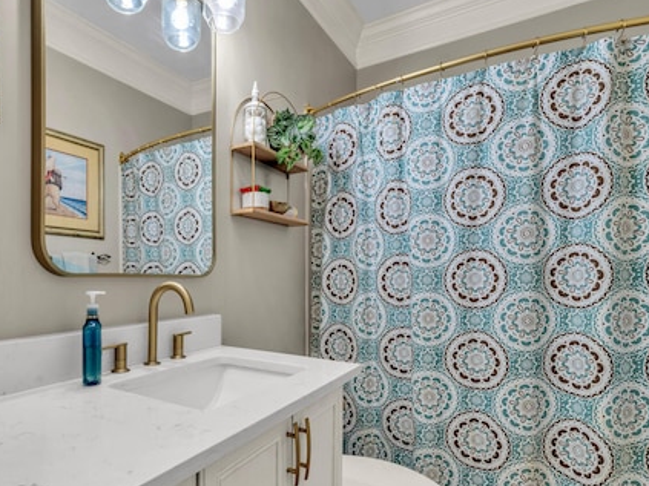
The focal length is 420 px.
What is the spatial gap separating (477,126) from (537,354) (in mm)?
876

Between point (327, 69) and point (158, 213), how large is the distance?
148cm

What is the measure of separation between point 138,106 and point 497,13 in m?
2.02

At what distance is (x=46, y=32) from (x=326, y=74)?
1.58 m

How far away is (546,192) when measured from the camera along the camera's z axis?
161 cm

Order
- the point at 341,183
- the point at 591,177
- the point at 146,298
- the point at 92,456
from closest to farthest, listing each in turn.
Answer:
the point at 92,456 < the point at 146,298 < the point at 591,177 < the point at 341,183

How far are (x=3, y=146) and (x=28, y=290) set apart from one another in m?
0.31

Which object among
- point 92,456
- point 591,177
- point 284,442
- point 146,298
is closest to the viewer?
point 92,456

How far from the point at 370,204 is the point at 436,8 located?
127 cm

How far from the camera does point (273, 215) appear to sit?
5.22 feet

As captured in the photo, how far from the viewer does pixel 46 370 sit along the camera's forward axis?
0.82m

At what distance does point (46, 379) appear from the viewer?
82 cm

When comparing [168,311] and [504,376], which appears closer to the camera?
[168,311]

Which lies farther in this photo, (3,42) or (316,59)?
(316,59)

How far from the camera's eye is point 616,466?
4.83ft

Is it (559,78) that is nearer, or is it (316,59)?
(559,78)

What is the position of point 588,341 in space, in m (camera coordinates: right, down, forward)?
(0.88, 0.34, 1.52)

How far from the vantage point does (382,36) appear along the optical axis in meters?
2.59

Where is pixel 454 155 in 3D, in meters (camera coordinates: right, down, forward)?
(0.49, -0.33, 1.74)

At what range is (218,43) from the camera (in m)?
1.51

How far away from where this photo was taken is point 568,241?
5.13ft

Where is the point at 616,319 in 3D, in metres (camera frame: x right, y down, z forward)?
(0.94, 0.26, 1.49)

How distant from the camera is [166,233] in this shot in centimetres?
123
